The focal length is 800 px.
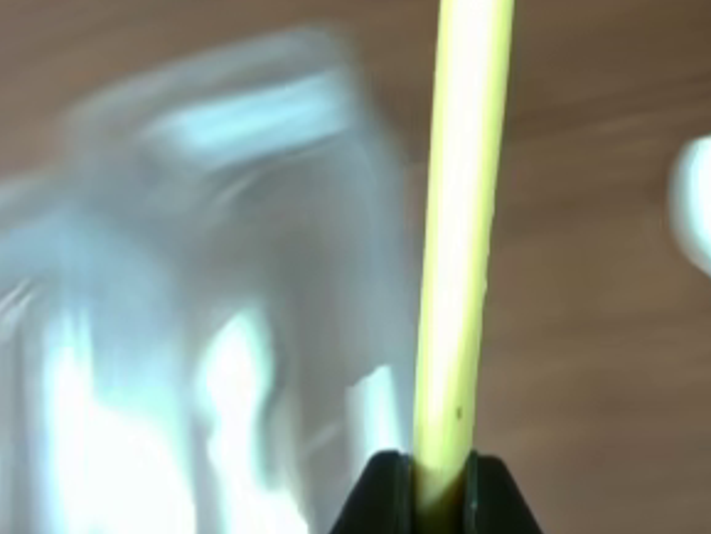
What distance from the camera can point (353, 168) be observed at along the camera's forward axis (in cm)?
42.0

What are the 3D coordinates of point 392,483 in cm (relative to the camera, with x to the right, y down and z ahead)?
(0.4, 2.2, 8.4)

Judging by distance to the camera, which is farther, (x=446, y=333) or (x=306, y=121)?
(x=306, y=121)

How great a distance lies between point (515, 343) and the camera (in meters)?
0.374

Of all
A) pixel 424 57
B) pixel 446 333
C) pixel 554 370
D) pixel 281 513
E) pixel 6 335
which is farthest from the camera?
pixel 6 335

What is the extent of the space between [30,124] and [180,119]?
0.155 metres

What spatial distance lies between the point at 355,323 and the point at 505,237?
0.086 m

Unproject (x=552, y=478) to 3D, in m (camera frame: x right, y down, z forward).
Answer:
(0.088, 0.094, 0.357)

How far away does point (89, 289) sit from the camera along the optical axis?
1.516ft

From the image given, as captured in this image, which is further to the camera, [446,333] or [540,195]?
[540,195]

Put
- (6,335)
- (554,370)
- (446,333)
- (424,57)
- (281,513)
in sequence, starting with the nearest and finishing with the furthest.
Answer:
(446,333), (554,370), (281,513), (424,57), (6,335)

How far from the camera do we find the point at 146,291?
44.8 centimetres

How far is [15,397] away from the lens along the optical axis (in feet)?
1.532

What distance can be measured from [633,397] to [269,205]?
0.686 ft

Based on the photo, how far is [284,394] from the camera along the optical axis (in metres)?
0.407

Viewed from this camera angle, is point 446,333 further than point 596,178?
No

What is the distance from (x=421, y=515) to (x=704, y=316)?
0.967ft

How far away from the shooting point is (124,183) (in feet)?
1.537

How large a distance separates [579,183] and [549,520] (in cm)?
15.5

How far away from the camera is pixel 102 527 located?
16.98 inches

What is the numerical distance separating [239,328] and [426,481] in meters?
0.338

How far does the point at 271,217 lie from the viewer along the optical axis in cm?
43.1

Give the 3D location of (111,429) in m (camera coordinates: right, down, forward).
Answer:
(-0.126, 0.084, 0.441)
